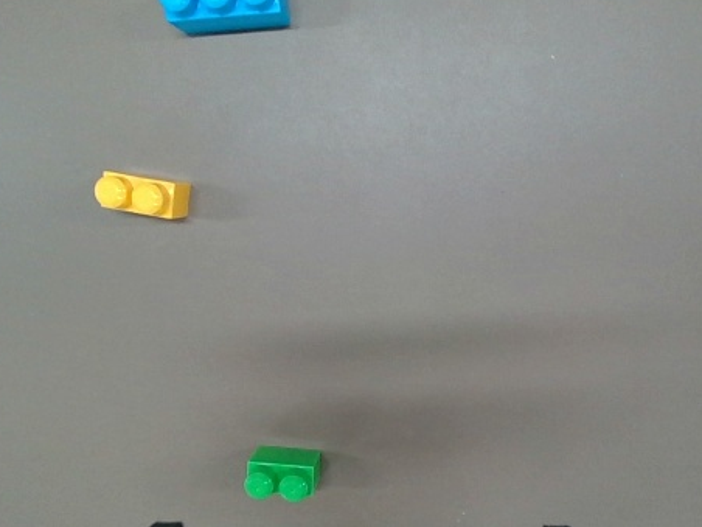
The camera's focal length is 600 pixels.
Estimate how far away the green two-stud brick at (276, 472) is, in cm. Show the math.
True size ≈ 6.7 cm
Opposite edges: (247, 470), (319, 477)
Size in pixels = sqrt((319 - 247)^2 + (477 - 470)^2) = 72 px
Depth = focal length * true size / size in pixels = 600 * 6.7 / 72 = 55.8 cm
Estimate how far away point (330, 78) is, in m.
0.526
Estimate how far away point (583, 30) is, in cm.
51.4
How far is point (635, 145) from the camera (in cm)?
53.1
